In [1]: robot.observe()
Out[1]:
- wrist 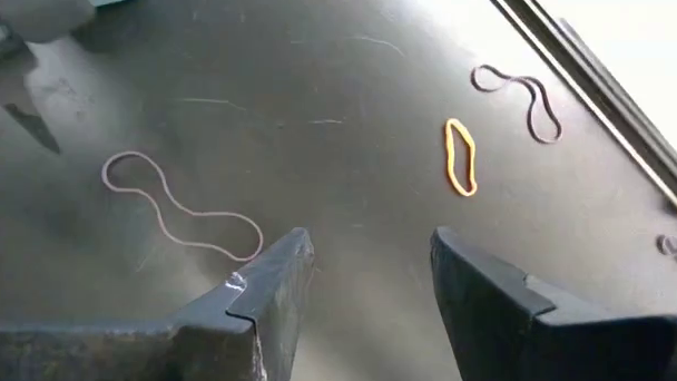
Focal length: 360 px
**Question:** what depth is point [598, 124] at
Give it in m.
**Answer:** 0.411 m

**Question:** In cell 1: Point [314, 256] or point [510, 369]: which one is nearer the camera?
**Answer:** point [510, 369]

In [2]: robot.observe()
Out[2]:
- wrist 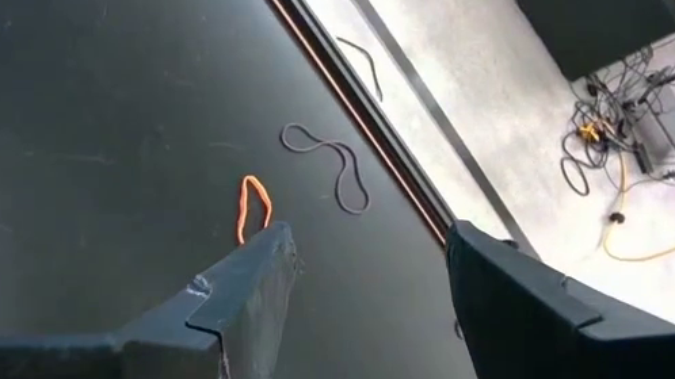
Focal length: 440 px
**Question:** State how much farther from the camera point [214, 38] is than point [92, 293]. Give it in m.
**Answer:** 0.111 m

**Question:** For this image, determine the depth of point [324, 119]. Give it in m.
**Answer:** 0.481 m

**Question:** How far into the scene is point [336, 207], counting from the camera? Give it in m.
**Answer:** 0.458 m

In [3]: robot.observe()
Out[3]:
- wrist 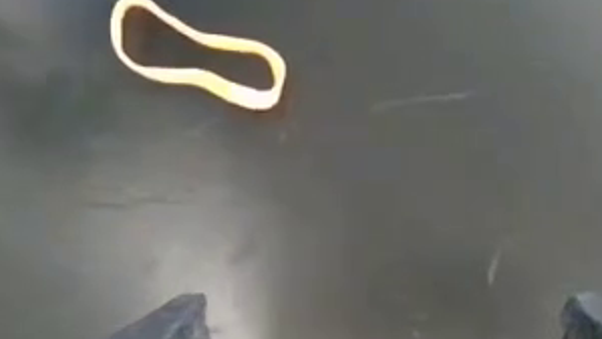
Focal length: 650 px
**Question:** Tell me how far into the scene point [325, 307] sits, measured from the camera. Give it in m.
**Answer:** 0.234 m

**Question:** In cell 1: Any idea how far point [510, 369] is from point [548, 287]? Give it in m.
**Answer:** 0.017 m

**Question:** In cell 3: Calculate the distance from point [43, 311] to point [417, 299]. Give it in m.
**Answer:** 0.142 m

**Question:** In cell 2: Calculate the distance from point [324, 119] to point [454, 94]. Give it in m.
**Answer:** 1.610 m

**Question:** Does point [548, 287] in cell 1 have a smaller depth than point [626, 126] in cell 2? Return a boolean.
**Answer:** true

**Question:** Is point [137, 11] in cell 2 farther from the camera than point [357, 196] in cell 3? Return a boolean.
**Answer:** true

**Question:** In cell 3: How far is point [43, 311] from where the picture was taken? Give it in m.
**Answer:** 0.251 m

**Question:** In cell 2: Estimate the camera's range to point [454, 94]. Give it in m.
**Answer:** 1.957 m

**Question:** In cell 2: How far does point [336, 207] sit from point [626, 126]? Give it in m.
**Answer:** 2.857 m

